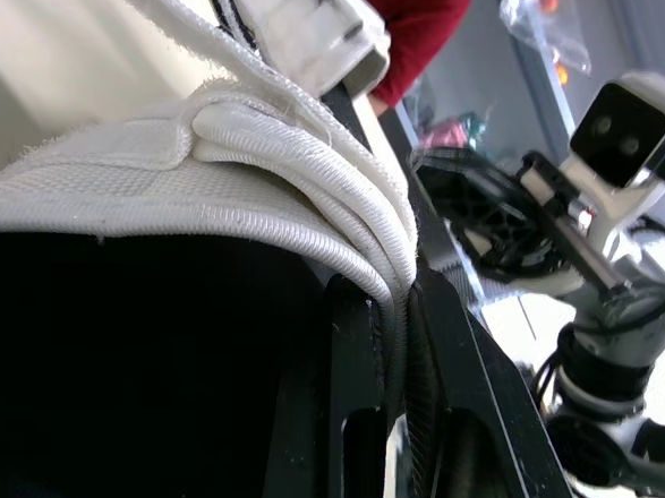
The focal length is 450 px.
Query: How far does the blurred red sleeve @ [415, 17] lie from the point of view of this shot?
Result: 85.0 cm
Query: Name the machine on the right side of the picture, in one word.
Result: Robot
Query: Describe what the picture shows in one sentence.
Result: A piece of white mesh fabric with thick stitched edges is pinched between black gripper fingers, while a robot arm and part of someone in red appear blurred behind it.
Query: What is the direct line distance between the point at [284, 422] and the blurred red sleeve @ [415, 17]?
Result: 93.6 cm
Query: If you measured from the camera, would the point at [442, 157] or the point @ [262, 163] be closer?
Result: The point @ [262, 163]
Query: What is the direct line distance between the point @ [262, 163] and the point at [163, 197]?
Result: 1.7 cm
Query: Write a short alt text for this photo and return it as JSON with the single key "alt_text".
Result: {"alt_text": "Close-up of white fabric with stitched edges bunched between black gripper fingers, with blurred equipment in the background."}
